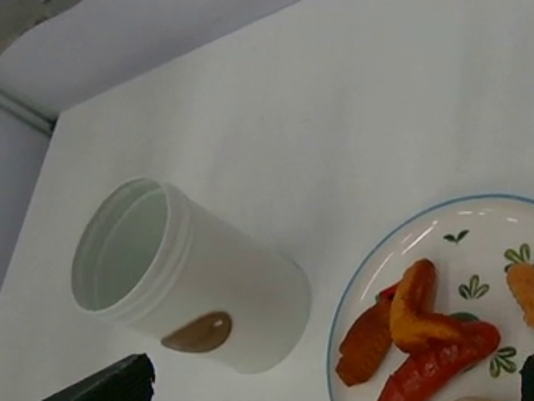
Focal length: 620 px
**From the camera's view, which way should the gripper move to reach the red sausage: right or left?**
Right

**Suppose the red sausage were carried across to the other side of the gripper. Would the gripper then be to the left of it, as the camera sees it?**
No

